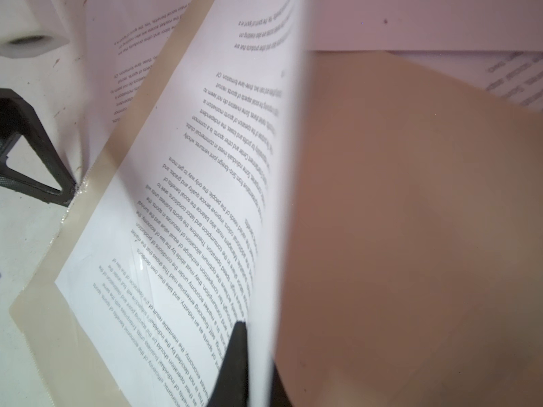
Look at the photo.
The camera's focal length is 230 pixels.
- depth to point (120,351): 149 mm
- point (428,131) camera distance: 119 mm
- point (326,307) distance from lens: 121 mm
